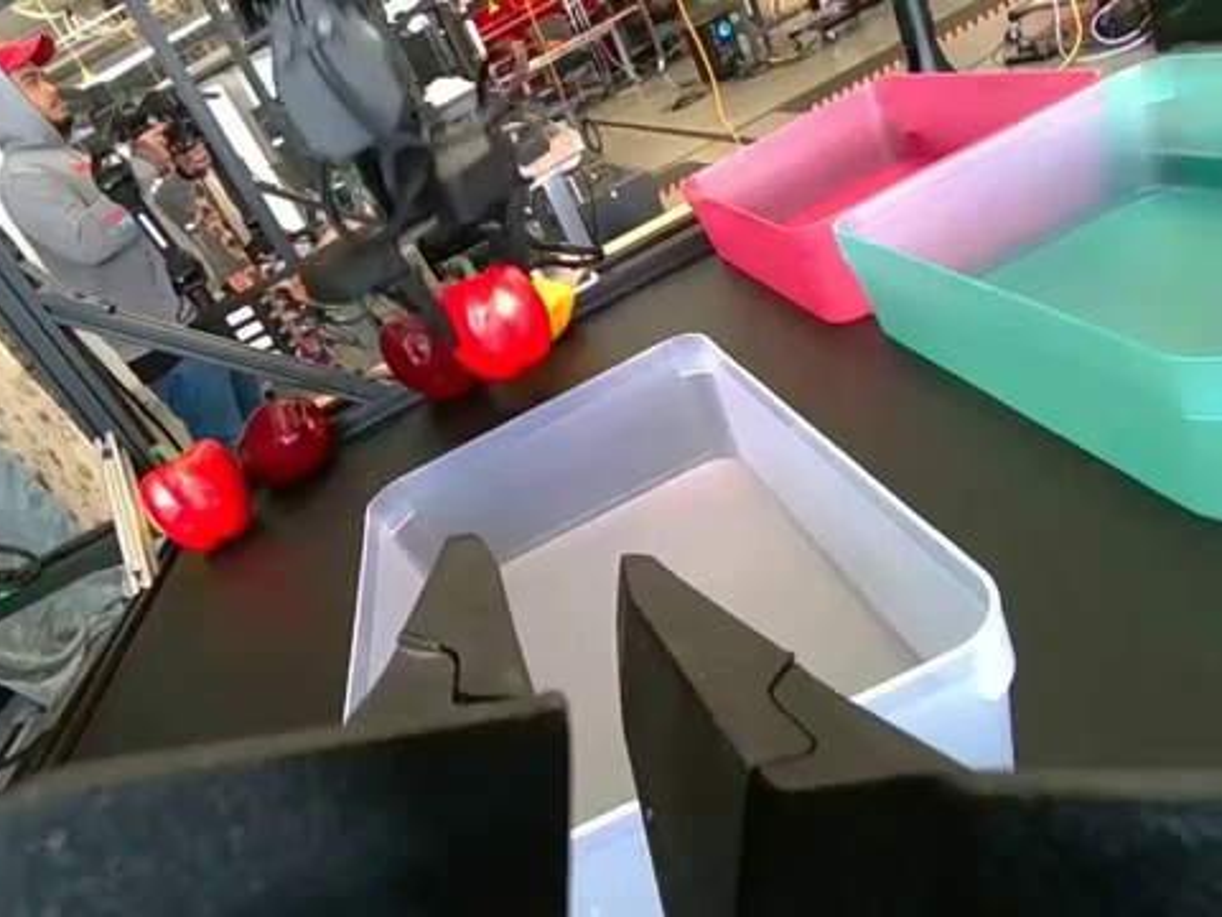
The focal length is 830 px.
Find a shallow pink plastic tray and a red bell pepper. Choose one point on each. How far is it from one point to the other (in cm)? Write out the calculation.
Shallow pink plastic tray: at (866, 149), depth ≈ 74.2 cm
Red bell pepper: at (192, 492), depth ≈ 69.5 cm
Offset in the image plane ≈ 66.2 cm
Depth offset = 74.2 − 69.5 = 4.7 cm
Straight-line distance = √(offset in the image plane² + depth offset²) = √(66.2² + 4.7²) = 66.4 cm
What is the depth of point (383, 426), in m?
0.802
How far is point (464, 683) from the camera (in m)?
0.068
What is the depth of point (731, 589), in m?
0.358
